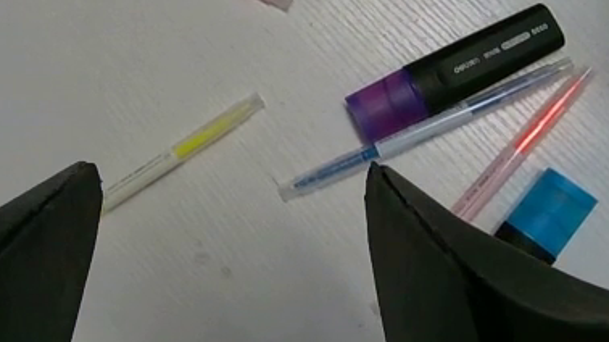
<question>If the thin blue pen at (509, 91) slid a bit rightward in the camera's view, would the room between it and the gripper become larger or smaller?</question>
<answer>Larger</answer>
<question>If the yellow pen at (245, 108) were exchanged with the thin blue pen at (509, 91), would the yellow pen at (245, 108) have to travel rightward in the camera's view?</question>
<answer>Yes</answer>
